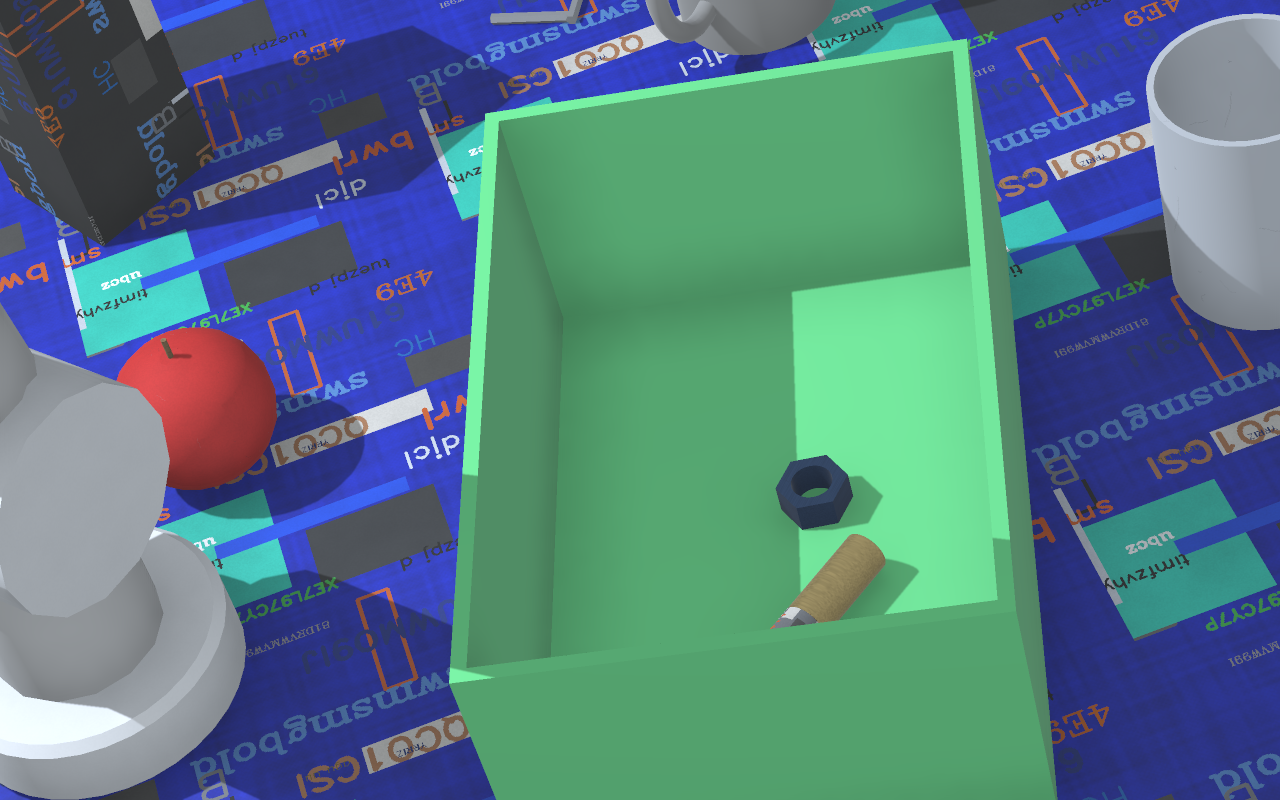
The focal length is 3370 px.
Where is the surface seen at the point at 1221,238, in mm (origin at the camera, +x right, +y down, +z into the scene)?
(232, -65, 1345)

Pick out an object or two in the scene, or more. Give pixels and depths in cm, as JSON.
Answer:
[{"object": "nut", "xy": [810, 479], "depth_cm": 136.3}]

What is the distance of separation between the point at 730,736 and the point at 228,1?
2.029ft

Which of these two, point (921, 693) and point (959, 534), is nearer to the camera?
point (921, 693)

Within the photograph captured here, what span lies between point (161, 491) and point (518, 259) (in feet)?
0.612

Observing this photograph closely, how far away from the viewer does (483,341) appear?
4.252 feet

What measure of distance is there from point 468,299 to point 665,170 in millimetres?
134

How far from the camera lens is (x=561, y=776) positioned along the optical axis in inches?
48.03

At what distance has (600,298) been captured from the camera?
1457mm

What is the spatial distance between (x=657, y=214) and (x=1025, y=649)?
0.324m

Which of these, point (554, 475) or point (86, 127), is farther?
point (86, 127)

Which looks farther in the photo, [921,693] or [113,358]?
[113,358]

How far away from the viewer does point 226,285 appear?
1.532 metres

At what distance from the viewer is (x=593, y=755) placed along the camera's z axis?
121.1 centimetres

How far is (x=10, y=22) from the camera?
1473 mm

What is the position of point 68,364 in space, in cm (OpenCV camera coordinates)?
(-21.6, -1.3, 127.5)

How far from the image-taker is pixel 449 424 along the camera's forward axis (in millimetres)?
1440

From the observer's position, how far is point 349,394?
1466 millimetres
